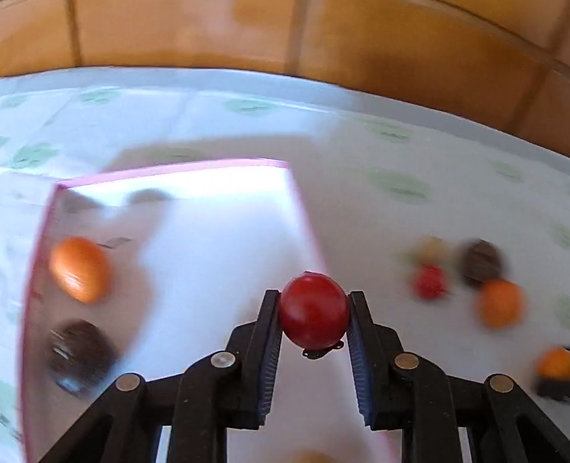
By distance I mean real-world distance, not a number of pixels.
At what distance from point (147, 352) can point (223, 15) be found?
1.341ft

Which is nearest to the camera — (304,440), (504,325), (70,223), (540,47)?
(304,440)

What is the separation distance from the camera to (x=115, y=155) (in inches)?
10.52

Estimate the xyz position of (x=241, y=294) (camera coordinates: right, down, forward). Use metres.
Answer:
(-0.028, 0.040, 0.200)

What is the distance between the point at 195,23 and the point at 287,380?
17.38 inches

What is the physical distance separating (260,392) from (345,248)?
0.181m

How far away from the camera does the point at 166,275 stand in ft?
0.657

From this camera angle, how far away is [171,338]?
17.5cm

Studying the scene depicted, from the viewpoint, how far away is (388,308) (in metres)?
0.212

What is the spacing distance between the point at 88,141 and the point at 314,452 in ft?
1.100

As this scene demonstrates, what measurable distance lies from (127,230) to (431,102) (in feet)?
1.472

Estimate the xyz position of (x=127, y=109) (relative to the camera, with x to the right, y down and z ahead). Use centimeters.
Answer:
(-18.6, -13.8, 31.5)

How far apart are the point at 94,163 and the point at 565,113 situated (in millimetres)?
714

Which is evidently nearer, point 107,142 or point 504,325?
point 504,325

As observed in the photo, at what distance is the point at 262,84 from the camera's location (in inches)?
14.90

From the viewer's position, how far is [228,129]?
1.019ft

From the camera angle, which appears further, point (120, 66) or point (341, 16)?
point (120, 66)

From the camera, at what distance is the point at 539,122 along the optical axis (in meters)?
0.403

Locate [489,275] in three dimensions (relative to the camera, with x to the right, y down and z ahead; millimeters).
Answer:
(164, 38, 216)

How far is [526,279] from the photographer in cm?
24.1

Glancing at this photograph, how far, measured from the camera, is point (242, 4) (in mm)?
339

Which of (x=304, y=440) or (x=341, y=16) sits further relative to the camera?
(x=341, y=16)

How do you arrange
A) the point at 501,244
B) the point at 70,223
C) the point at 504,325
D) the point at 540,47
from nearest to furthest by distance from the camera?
the point at 504,325, the point at 70,223, the point at 501,244, the point at 540,47
